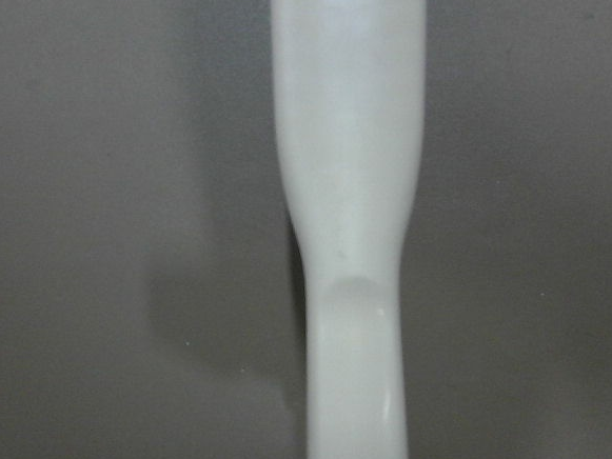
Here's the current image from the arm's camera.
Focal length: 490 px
| sensor-to-pixel (267, 114) distance | 0.20 metres |
| pixel (341, 13) depth (from camera) | 0.15 metres |
| pixel (147, 173) camera range | 0.20 metres |
| pixel (83, 324) range from camera | 0.21 metres |
